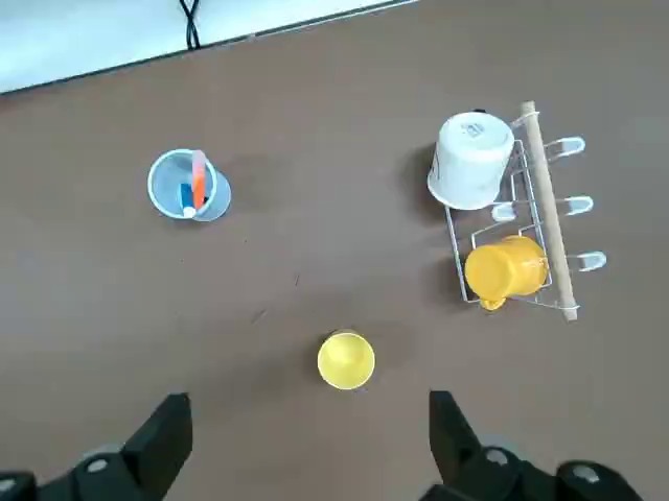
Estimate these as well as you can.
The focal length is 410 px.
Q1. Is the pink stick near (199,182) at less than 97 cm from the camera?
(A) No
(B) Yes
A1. (B) Yes

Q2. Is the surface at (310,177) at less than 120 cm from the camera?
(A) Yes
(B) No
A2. (A) Yes

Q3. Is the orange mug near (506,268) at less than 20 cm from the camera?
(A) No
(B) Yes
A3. (A) No

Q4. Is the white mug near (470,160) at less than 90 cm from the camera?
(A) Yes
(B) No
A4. (A) Yes

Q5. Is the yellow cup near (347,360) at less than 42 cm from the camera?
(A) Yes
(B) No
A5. (B) No

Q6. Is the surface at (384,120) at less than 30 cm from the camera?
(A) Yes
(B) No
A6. (B) No

